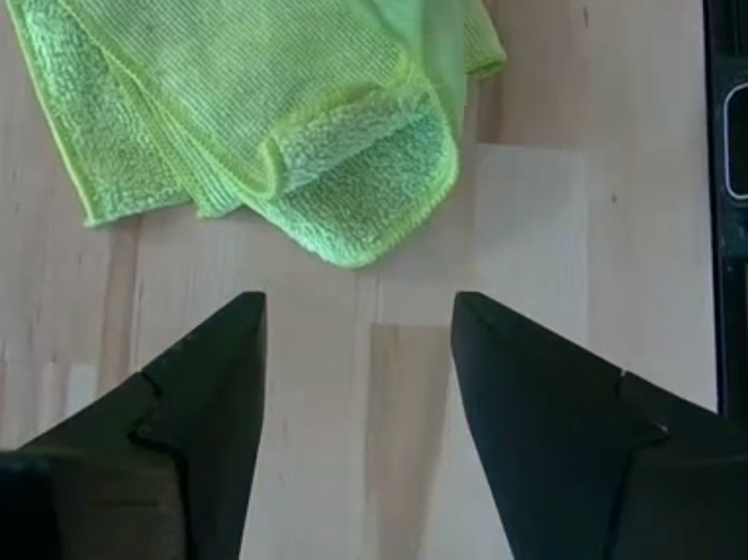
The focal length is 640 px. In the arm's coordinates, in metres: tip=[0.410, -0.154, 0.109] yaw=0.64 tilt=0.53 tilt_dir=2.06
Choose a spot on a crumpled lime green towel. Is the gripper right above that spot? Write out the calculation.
Crumpled lime green towel: at (249, 61)
Going straight down, the gripper lands at: (312, 324)
Offset right in the image ≈ -0.024 m
Offset up in the image ≈ 0.092 m
Image right, in the arm's axes = (cos(yaw), sin(yaw)) = (cos(0.64), sin(0.64)) = (0.802, 0.597)
Image up, in the arm's axes = (-sin(yaw), cos(yaw)) = (-0.597, 0.802)
Move = offset right × image right + offset up × image up = -0.024 × (0.802, 0.597) + 0.092 × (-0.597, 0.802) = (-0.074, 0.059) m
Target = tip + move = (0.410, -0.154) + (-0.074, 0.059) = (0.336, -0.095) m
Distance to move = √((-0.074)² + 0.059²) = 0.095 m
Lined up (within 0.02 m)? 0.095 ≥ 0.02, so no
